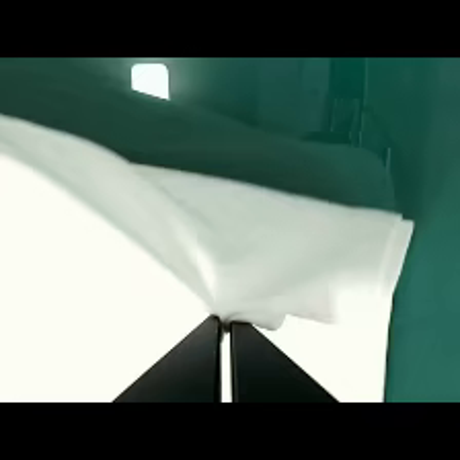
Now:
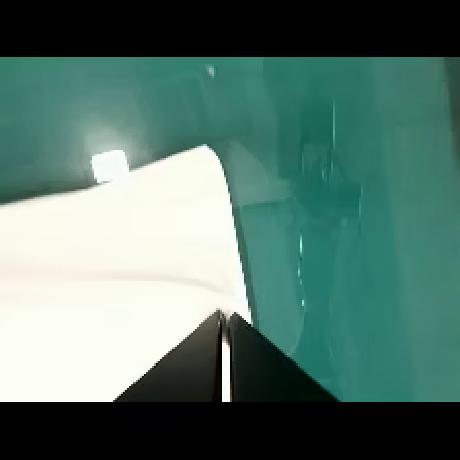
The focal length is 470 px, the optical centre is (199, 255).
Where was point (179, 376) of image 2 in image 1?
on the gripper
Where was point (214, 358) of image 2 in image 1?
on the gripper
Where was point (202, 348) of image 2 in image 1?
on the gripper
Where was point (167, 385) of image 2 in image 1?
on the gripper
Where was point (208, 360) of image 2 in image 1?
on the gripper
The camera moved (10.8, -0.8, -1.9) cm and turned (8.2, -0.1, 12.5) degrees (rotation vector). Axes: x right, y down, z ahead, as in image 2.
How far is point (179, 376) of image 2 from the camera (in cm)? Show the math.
Same point in image 1: it moves with the camera, so can't triangulate
Depth by eye ≈ 11.6 cm
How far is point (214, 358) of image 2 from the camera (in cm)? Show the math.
Same point in image 1: it moves with the camera, so can't triangulate
Depth by eye ≈ 12.8 cm
